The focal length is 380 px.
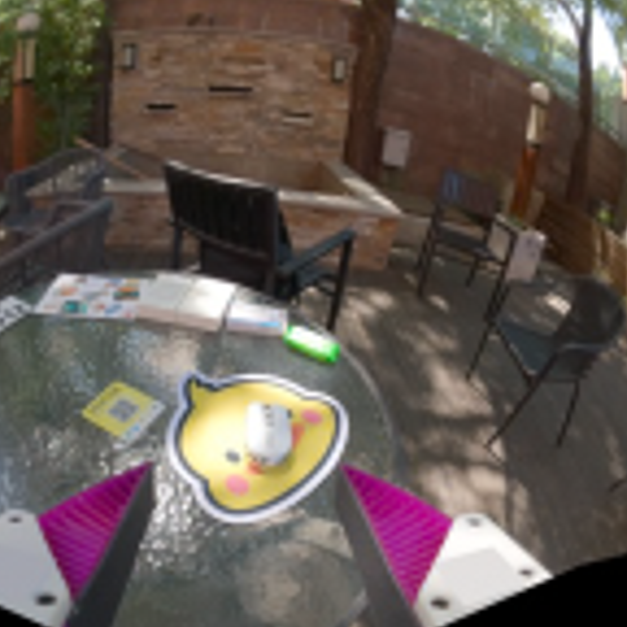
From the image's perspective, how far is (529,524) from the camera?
1162mm

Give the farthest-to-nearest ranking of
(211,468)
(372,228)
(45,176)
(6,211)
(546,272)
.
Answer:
1. (546,272)
2. (372,228)
3. (45,176)
4. (6,211)
5. (211,468)

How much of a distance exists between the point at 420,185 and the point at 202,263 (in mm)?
3998

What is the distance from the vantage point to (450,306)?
256.2 centimetres

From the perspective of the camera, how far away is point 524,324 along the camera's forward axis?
2.623 metres

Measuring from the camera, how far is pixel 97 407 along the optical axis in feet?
1.423

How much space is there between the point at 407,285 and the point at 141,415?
2464mm

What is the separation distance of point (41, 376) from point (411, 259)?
10.012 ft

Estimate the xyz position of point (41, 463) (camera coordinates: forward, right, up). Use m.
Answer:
(0.337, -0.313, -0.178)

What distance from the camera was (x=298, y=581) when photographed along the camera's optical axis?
31.0 cm

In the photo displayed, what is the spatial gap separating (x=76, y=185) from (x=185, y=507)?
2.548 m

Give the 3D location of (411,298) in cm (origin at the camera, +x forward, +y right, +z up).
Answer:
(254.0, 67.3, 10.7)

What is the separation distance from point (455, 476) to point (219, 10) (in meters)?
4.490

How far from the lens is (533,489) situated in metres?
1.315

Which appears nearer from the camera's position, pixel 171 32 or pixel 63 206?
pixel 63 206

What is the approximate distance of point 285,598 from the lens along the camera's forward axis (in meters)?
0.291

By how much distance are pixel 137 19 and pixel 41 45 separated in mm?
1199

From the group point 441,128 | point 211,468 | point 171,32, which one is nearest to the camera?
point 211,468

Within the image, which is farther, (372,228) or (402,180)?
(402,180)

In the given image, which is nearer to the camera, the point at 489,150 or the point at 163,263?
the point at 163,263

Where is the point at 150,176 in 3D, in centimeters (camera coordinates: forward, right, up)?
(343.8, -160.0, 142.4)

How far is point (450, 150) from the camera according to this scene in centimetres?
438.8

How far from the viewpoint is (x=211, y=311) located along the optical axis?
24.86 inches
